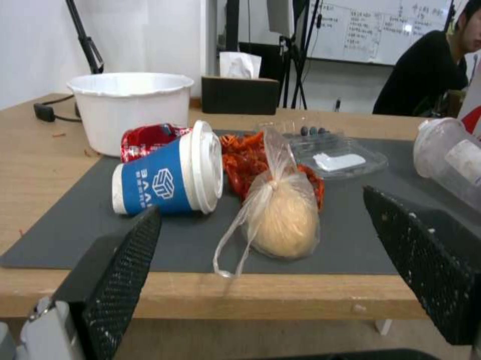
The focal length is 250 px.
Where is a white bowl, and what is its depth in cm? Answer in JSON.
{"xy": [117, 103], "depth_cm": 38.6}
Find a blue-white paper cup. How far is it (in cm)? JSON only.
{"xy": [179, 179], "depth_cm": 27.9}
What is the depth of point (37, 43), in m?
0.723
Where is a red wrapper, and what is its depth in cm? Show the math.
Pixel: (143, 140)
Edges: (121, 148), (182, 127)
Span in the image = sqrt((182 - 121)^2 + (148 - 127)^2) = 65 px
Real span ≈ 9.0 cm
Depth = focal length * real span / span in the image = 250 * 9.0 / 65 = 34.6 cm
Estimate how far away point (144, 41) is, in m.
0.741
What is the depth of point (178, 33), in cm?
72.3
